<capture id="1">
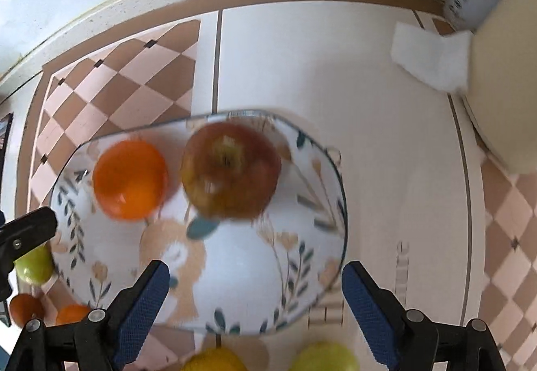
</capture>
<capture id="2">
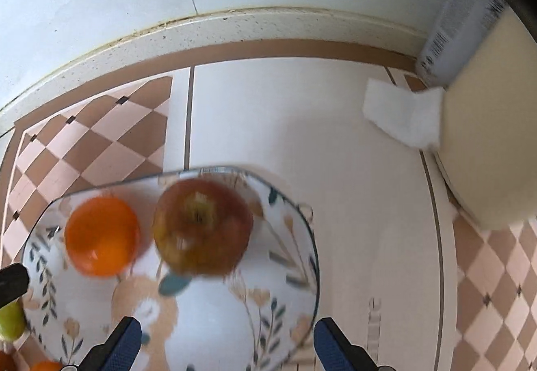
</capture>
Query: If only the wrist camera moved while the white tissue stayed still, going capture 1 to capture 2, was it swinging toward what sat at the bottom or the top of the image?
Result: the top
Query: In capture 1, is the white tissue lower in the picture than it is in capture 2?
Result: no
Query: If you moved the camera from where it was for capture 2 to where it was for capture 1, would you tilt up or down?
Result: down
